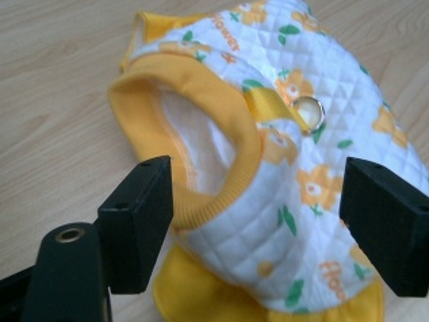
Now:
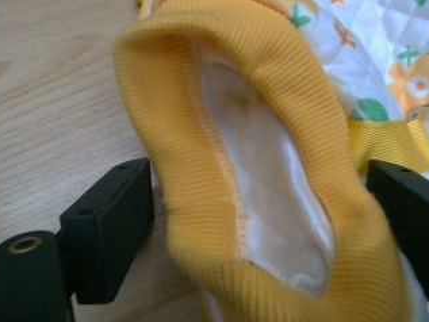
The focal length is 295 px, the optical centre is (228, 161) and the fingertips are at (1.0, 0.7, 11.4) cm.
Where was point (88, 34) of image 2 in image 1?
[94, 92]
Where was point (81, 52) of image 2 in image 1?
[90, 102]
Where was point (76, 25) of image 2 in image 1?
[86, 88]
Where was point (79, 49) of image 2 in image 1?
[89, 101]
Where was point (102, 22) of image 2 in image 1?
[101, 84]
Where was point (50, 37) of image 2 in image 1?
[71, 97]
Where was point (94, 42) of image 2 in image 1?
[97, 96]
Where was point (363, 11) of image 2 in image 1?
[253, 52]
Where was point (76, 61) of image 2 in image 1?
[87, 108]
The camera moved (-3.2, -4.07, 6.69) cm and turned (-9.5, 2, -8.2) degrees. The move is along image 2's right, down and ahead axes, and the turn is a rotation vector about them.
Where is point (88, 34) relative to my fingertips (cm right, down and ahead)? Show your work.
In image 1: (94, 92)
Lens distortion: small
Without the rotation = (94, 92) rotated by (9.5, -2, 8.2) degrees = (88, 15)
Shift in y = 15 - 34 = -19 px
Pixels from centre = 15 - 161 = -146 px
Depth = (focal length * move down - pixels from centre * move ahead) / shift = (295 * (-4.07) - (-146) * 6.69) / (-19) = (-1200.65 - (-976.74)) / (-19) = -223.91 / (-19) = 11.8 cm
Right of the camera = (x - centre x) * depth / focal length = (88 - 228) * 11.8 / 295 = -5.6 cm
Down from the camera = (y - centre y) * depth / focal length = (34 - 161) * 11.8 / 295 = -5.1 cm
From the fingertips = (right, down, depth) - fingertips = (-5.6, -5.1, 11.8) - (1.0, 0.7, 11.4) = (-6.6, -5.8, 0.4) cm
Is that point where the fingertips would close? no
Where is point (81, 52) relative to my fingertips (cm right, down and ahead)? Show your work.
In image 1: (90, 102)
Lens distortion: small
Without the rotation = (90, 102) rotated by (9.5, -2, 8.2) degrees = (83, 26)
Shift in y = 26 - 52 = -26 px
Pixels from centre = 26 - 161 = -135 px
Depth = (focal length * move down - pixels from centre * move ahead) / shift = (295 * (-4.07) - (-135) * 6.69) / (-26) = (-1200.65 - (-903.15)) / (-26) = -297.5 / (-26) = 11.4 cm
Right of the camera = (x - centre x) * depth / focal length = (81 - 228) * 11.4 / 295 = -5.7 cm
Down from the camera = (y - centre y) * depth / focal length = (52 - 161) * 11.4 / 295 = -4.2 cm
From the fingertips = (right, down, depth) - fingertips = (-5.7, -4.2, 11.4) - (1.0, 0.7, 11.4) = (-6.7, -4.9, 0.0) cm
Is that point where the fingertips would close? no
